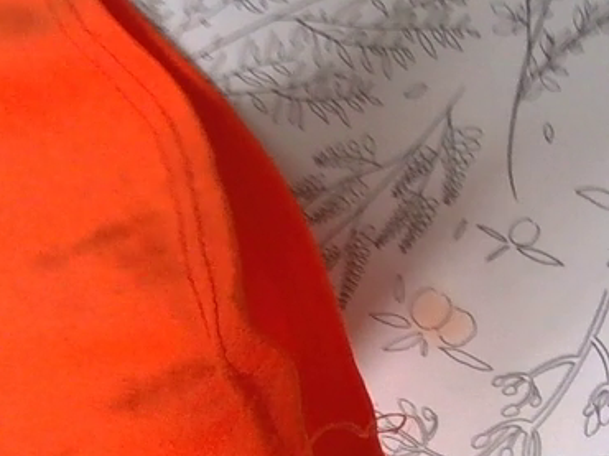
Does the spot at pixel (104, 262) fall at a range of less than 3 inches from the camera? Nope
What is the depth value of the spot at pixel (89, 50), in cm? Depth: 19.8 centimeters.
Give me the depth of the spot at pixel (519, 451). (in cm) It's about 15.1 centimeters away.
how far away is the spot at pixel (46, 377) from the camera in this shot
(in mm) 203 millimeters from the camera.
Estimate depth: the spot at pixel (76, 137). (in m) Maybe 0.199 meters.
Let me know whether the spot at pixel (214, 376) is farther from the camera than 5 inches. Yep
